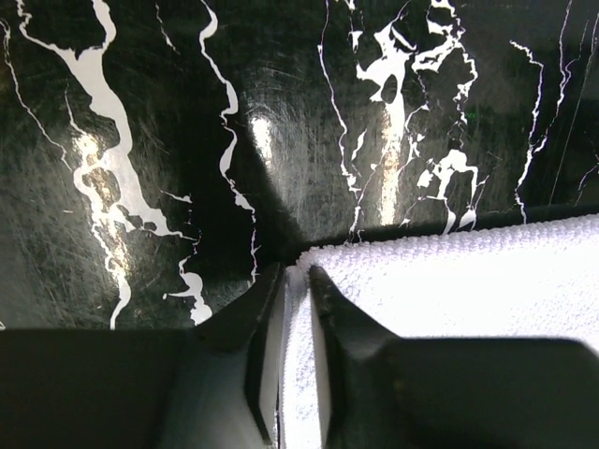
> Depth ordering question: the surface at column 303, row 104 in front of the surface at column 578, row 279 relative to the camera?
Yes.
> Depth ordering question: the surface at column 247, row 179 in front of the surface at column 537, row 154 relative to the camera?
Yes.
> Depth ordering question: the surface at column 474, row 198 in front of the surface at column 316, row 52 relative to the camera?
No.
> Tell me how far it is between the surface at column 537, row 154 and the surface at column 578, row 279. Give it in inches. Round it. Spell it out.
Three inches.
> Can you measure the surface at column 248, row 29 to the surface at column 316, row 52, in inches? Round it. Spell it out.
One inch.
